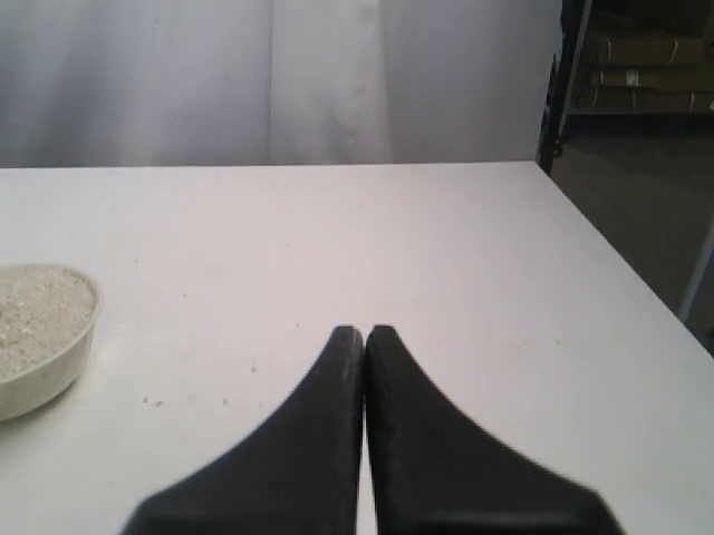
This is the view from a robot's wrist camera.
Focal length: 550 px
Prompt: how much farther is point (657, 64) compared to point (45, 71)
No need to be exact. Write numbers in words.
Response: two hundred nineteen centimetres

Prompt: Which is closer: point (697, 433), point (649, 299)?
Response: point (697, 433)

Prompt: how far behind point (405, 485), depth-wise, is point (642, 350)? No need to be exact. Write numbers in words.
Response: thirty-five centimetres

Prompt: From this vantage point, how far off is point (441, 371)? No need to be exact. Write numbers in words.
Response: thirty-nine centimetres

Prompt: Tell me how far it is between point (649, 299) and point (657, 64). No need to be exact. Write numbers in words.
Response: three hundred three centimetres

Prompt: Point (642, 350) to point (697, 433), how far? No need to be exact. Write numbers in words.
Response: eight centimetres

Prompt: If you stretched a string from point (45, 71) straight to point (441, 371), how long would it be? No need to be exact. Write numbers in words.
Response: seventy-three centimetres

